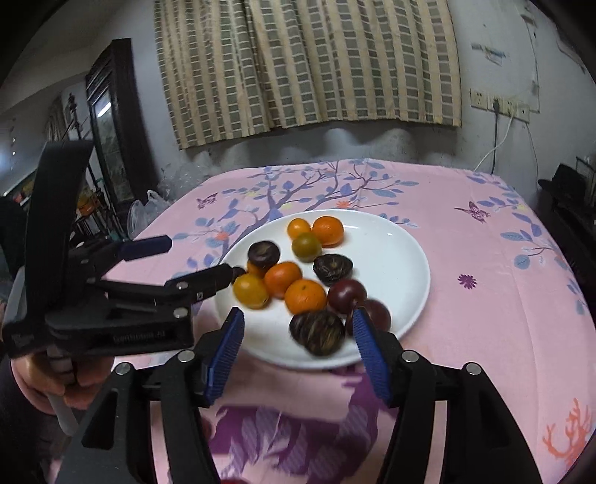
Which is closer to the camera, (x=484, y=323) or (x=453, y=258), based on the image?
(x=484, y=323)

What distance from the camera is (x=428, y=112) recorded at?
0.63 m

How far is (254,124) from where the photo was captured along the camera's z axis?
31.36 inches

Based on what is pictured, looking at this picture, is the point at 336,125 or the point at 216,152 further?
the point at 216,152

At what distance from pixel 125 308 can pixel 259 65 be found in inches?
38.32

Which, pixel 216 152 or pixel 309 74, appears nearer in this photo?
pixel 309 74

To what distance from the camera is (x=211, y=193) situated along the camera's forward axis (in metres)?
0.58

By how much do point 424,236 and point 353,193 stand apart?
175mm

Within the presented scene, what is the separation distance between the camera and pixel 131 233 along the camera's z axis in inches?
39.99

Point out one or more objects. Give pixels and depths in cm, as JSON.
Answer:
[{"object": "dark wrinkled fruit", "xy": [317, 331], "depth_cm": 17.8}]

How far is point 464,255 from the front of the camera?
260 millimetres

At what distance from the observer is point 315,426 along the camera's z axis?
14.9cm

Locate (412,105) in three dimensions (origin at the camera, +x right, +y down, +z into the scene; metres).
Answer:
(0.397, -0.519, 0.608)

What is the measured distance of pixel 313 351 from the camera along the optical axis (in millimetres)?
175

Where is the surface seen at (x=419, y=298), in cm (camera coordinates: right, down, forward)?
(11.6, 4.4, 19.7)

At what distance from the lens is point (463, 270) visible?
0.24 m

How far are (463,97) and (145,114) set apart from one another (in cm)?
181.1

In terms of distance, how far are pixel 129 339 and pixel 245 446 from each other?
13.9 centimetres
